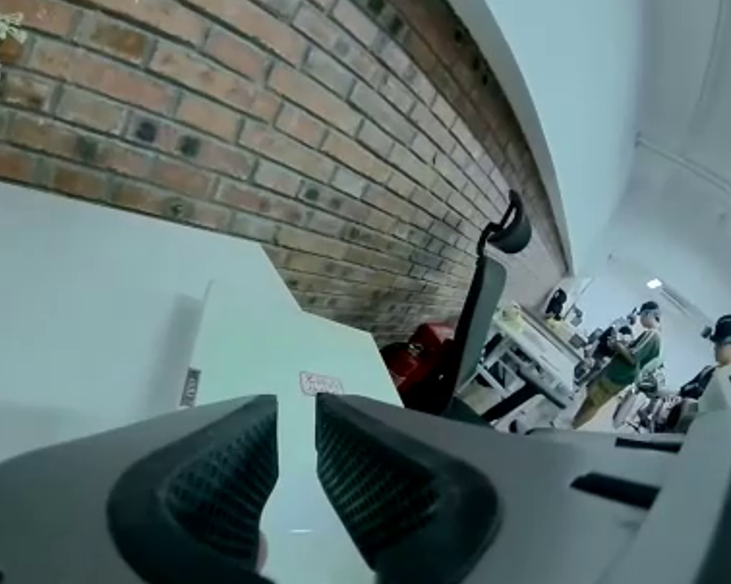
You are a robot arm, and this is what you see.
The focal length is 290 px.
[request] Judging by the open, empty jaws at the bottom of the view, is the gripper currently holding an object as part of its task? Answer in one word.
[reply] No
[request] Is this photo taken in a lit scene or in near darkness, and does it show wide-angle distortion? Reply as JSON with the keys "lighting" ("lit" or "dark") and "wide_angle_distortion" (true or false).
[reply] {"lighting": "lit", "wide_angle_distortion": true}
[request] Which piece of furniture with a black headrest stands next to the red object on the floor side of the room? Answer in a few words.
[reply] An office chair
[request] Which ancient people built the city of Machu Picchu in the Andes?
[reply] Machu Picchu was built by the Inca.
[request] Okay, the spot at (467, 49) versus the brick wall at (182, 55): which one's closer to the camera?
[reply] Going with the brick wall at (182, 55).
